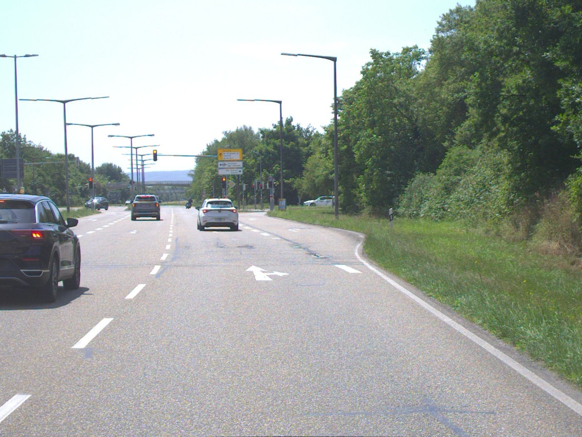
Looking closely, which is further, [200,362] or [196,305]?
[196,305]

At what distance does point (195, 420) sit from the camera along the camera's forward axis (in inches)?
329

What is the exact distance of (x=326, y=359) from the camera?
1146cm

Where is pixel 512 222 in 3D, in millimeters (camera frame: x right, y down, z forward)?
(7954, 135, 44632)

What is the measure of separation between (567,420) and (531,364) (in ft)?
8.96

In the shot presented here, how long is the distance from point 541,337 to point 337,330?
279 cm

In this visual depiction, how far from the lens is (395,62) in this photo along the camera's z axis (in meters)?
79.1

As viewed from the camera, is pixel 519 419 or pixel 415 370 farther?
pixel 415 370

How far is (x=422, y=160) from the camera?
7506 centimetres

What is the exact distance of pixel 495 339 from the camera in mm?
12838

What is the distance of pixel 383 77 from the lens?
77156 mm

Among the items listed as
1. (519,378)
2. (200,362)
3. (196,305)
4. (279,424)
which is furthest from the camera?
(196,305)

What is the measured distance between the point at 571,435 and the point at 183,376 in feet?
12.4

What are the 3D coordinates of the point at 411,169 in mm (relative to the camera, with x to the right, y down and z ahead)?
(7213, -2947, 74709)

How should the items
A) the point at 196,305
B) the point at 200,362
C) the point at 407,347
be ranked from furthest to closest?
the point at 196,305 > the point at 407,347 > the point at 200,362

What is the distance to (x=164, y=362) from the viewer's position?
11.3 metres

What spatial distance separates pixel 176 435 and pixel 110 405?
127cm

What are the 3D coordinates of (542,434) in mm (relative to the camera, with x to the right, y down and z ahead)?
(1588, 1355, 7855)

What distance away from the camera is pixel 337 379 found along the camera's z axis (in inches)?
402

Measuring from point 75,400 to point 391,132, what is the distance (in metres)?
68.3

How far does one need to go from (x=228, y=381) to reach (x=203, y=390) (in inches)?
21.5

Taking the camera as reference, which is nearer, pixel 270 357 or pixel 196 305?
pixel 270 357

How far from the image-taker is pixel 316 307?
16722mm
